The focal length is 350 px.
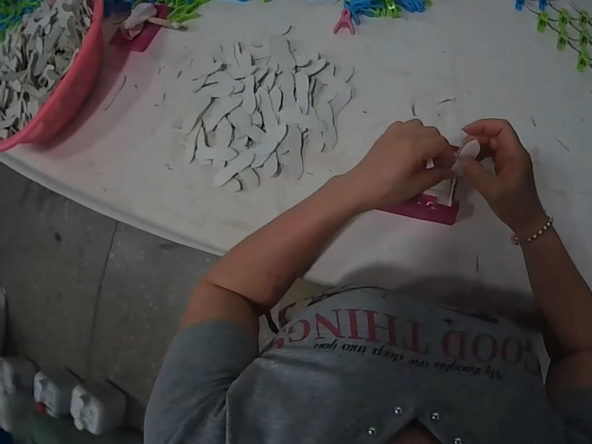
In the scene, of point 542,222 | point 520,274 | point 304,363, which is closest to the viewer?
point 304,363

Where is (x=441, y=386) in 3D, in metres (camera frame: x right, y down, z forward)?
(0.101, 0.125, 0.224)

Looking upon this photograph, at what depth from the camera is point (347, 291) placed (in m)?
0.302

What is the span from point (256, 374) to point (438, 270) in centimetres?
26.9

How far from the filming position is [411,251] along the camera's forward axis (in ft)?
1.358

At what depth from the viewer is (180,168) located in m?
0.481

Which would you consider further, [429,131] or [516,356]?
[429,131]

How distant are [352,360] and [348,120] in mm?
322

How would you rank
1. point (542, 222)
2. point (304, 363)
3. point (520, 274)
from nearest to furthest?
1. point (304, 363)
2. point (542, 222)
3. point (520, 274)

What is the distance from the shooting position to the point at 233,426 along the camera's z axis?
196mm

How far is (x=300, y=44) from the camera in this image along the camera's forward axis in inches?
19.24

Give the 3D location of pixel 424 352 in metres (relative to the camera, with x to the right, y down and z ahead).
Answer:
(0.095, 0.104, 0.248)

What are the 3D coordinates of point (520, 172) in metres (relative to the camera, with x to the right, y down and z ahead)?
(0.218, -0.046, 0.292)

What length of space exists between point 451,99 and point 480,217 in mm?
175

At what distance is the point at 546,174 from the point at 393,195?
10.17 inches

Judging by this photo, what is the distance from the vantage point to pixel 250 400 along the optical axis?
21.9cm

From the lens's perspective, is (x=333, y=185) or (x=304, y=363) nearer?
(x=304, y=363)

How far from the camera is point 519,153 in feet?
0.956

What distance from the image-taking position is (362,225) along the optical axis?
0.425 meters

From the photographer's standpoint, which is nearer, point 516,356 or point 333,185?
point 516,356

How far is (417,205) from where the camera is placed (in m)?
0.392

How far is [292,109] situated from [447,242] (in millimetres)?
268

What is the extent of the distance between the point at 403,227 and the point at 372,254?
5.1 cm
